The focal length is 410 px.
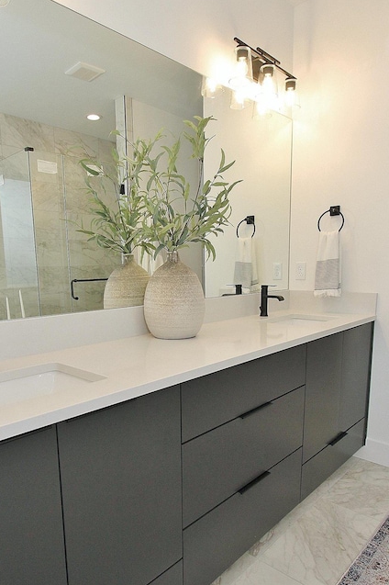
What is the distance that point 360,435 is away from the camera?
234 centimetres

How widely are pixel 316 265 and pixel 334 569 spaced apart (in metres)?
1.58

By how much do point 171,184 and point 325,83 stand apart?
128 cm

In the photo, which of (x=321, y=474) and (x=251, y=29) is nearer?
(x=321, y=474)

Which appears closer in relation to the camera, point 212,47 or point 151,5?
point 151,5

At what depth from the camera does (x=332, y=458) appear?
2060 millimetres

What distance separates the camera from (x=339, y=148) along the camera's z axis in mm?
2466

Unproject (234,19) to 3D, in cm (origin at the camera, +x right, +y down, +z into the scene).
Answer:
(19, -132, 219)

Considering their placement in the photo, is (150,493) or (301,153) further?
(301,153)

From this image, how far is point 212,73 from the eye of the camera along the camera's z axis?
6.86 ft

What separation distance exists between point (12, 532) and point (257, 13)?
102 inches

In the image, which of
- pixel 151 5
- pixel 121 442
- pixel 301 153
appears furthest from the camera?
pixel 301 153

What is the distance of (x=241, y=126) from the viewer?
2333 mm

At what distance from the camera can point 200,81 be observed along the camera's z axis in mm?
2025

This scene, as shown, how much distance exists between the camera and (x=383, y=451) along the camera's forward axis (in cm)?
233

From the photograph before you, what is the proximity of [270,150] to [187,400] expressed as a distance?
185 cm

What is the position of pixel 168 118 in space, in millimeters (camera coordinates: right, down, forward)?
(-120, -742, 1877)

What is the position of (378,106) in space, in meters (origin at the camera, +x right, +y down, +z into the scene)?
(0.94, -0.94, 2.31)

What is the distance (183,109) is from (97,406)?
1512mm

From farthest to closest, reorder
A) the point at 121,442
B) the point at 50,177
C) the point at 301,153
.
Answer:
the point at 301,153
the point at 50,177
the point at 121,442

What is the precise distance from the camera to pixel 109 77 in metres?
1.64

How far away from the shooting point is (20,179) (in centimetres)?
134

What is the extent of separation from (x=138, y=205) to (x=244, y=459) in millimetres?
1070
